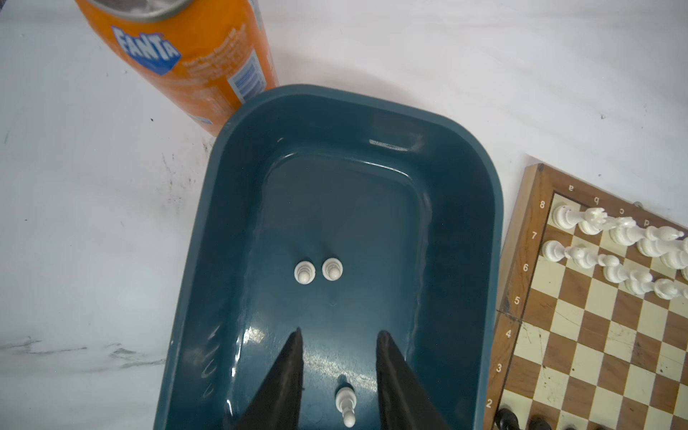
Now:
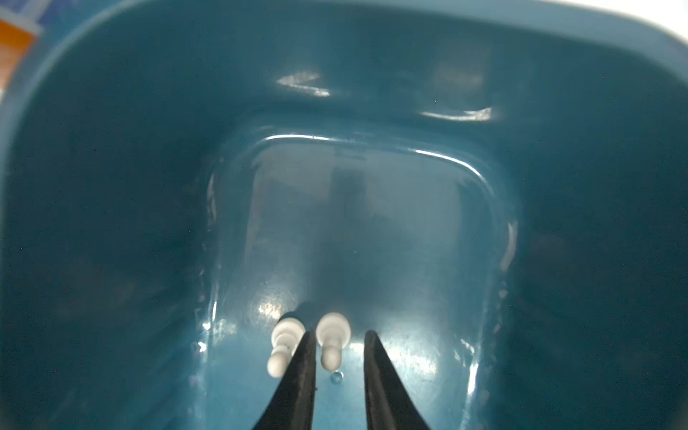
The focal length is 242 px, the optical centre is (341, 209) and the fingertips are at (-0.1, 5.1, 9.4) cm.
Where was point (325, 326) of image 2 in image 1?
[328, 263]
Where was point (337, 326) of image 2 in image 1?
[335, 266]
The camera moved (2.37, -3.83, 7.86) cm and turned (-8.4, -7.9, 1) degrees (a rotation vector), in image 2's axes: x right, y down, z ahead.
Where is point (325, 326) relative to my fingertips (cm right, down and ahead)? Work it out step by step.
Match in image 1: (328, 263)
Lens distortion: small
With the camera's turn undone = (328, 263) rotated by (8.4, 7.9, -1) degrees = (362, 227)
Disparity in y = 227 - 326 = -99 px
Pixels from centre = 227 - 209 = 18 px
Depth = (focal length * move down - pixels from centre * move ahead) / disparity = (242 * (-3.83) - 18 * 7.86) / (-99) = (-926.86 - 141.48) / (-99) = -1068.34 / (-99) = 10.8 cm
Right of the camera ~ -0.7 cm
Down from the camera ~ 4.9 cm
Offset = (right, down, depth) - fingertips = (-0.7, 4.9, 10.8) - (-0.1, 5.1, 9.4) = (-0.6, -0.2, 1.4) cm
Between the fingers? maybe
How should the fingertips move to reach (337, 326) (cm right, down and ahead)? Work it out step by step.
Match in image 1: (335, 266)
Lens distortion: small
With the camera's turn undone = (335, 266) rotated by (8.4, 7.9, -1) degrees = (369, 230)
Disparity in y = 230 - 326 = -96 px
Pixels from centre = 230 - 209 = 21 px
Depth = (focal length * move down - pixels from centre * move ahead) / disparity = (242 * (-3.83) - 21 * 7.86) / (-96) = (-926.86 - 165.06) / (-96) = -1091.92 / (-96) = 11.4 cm
Right of the camera ~ -0.2 cm
Down from the camera ~ 5.2 cm
Offset = (right, down, depth) - fingertips = (-0.2, 5.2, 11.4) - (-0.1, 5.1, 9.4) = (-0.1, 0.1, 2.0) cm
Between the fingers? no
